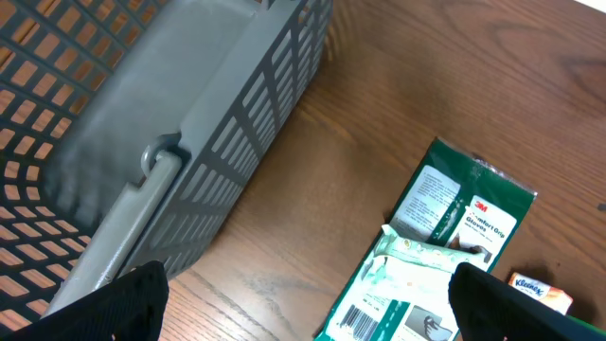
Laterally, the grey basket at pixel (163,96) lies away from the gripper tips by 7 in to the left.
Along the tool axis, the green-and-white pack sits beyond the tool tip by 10 in.
For the fingertips to be even with the grey basket, the arm must advance 13 in.
